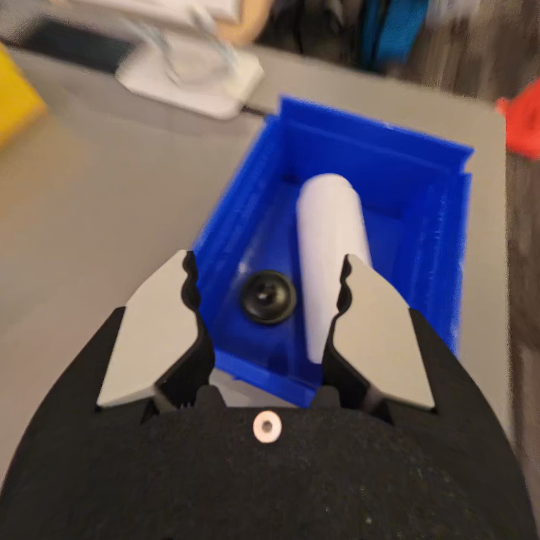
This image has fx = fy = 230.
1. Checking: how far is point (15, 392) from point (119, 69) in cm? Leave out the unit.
54.2
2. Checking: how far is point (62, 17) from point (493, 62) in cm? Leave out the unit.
239.5
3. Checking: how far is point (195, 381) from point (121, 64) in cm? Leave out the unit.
61.9
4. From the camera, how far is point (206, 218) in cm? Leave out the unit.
32.0
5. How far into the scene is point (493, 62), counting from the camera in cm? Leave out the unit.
154.1
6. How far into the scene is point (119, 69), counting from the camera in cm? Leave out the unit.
42.8
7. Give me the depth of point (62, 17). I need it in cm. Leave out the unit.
48.3
